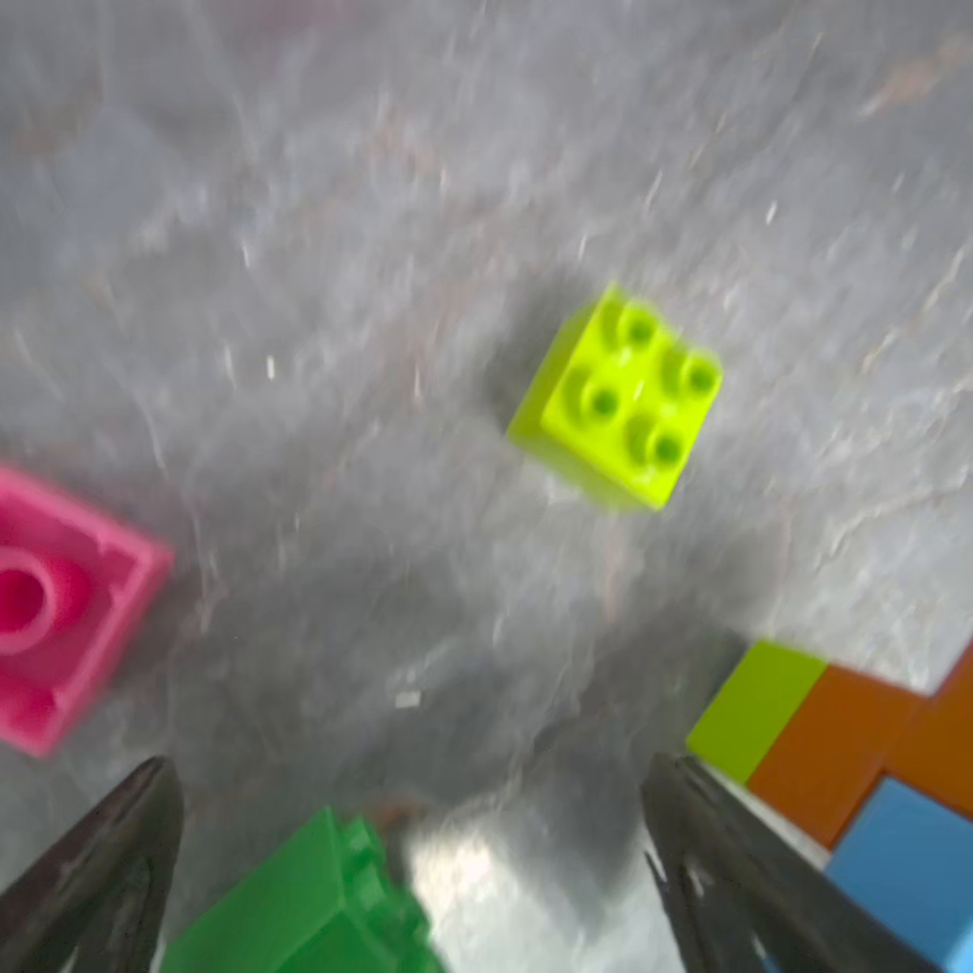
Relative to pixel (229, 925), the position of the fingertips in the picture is higher.
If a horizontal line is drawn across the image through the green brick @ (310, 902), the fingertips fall above it.
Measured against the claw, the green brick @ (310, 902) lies left.
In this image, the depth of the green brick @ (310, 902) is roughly 87mm.
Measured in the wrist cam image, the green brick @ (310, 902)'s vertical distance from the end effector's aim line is 6mm down.
